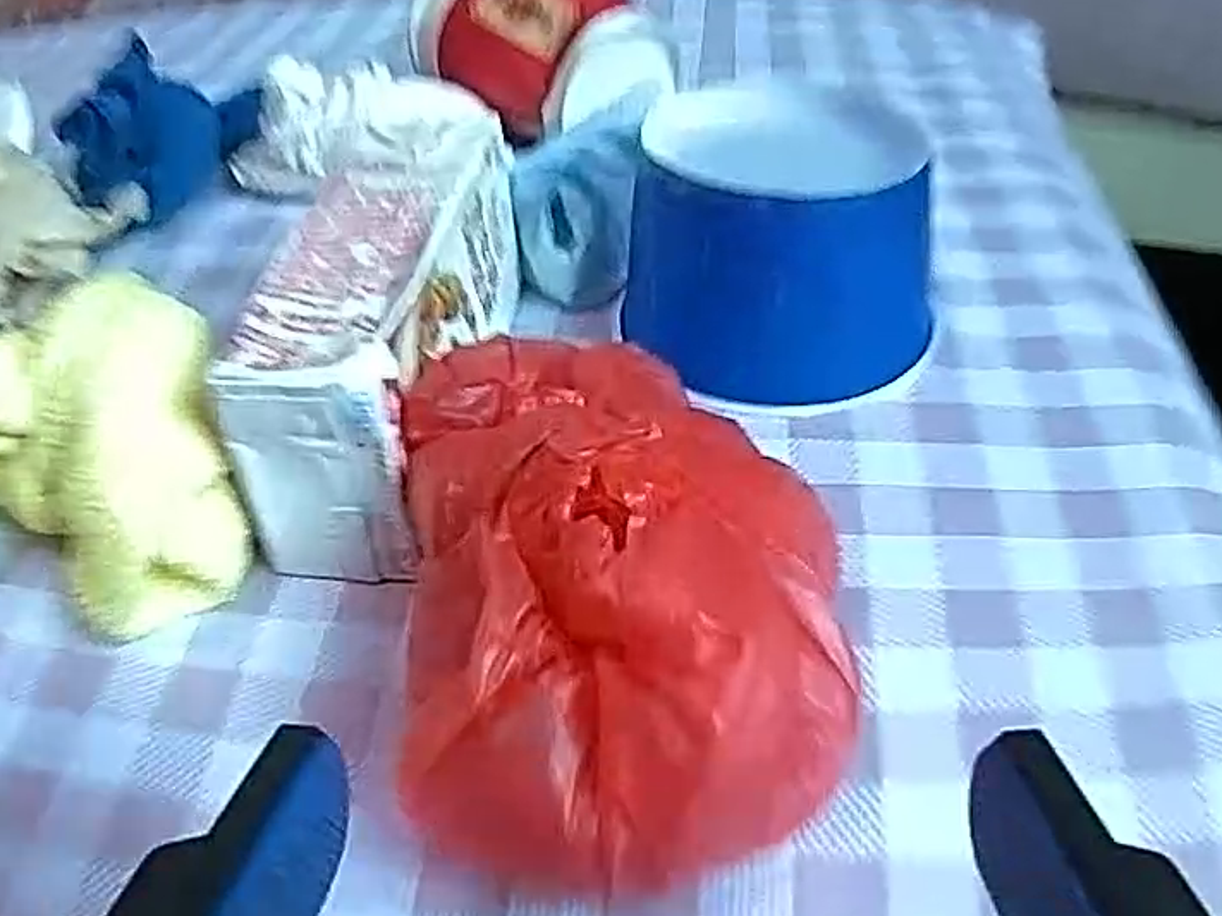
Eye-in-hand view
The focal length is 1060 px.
Quick check: width of the red plastic bag? Reply in plain English.
My estimate is 0.063 m.
Give me the width of the blue paper bowl at pixel (781,203), please. Reply in plain English.
About 0.068 m, judging by the image.
How far are the red plastic bag at pixel (628,660) and the blue paper bowl at pixel (781,203) from each other? Reply in plain English.
Close to 0.114 m.
